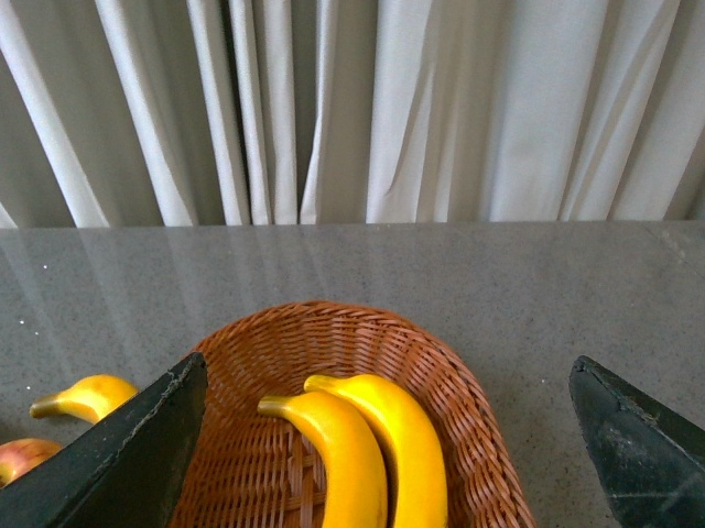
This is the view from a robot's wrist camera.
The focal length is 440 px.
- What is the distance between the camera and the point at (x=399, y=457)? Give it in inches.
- Approximately 11.2in.
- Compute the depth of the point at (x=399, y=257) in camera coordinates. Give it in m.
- 0.582m, roughly.
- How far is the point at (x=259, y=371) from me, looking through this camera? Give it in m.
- Approximately 0.376m.
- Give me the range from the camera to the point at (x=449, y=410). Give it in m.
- Estimated at 0.319m.
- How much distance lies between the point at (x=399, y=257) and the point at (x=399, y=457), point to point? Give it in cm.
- I'd say 32.9cm.
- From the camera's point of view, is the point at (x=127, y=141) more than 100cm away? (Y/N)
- N
